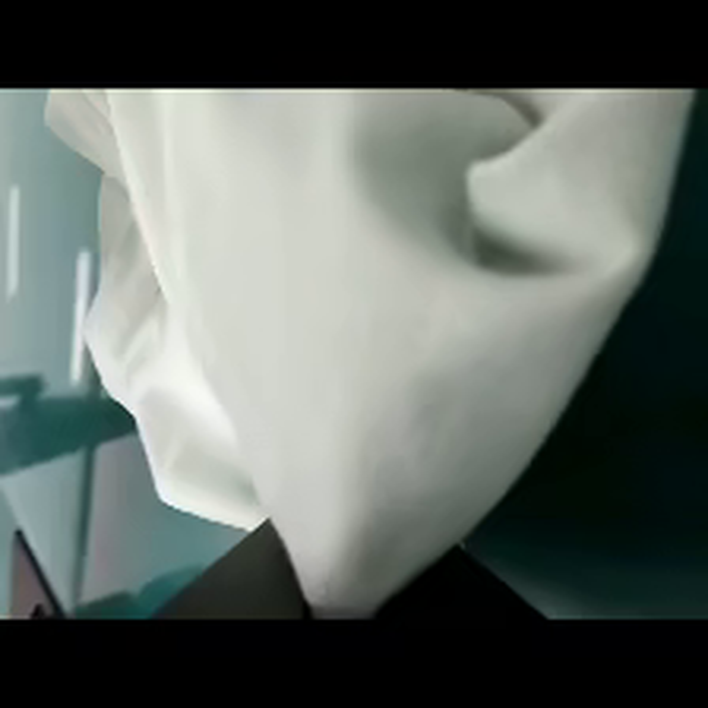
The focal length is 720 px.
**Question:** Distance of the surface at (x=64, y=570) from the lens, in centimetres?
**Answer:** 60 centimetres.

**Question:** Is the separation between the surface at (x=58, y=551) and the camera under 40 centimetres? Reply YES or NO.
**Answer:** NO.

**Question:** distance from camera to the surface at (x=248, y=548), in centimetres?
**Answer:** 13 centimetres.

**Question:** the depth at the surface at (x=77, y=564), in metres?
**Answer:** 0.57 metres.

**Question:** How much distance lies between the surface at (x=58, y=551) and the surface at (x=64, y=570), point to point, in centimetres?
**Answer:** 2 centimetres.

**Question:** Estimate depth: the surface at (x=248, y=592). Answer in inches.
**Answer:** 4 inches.

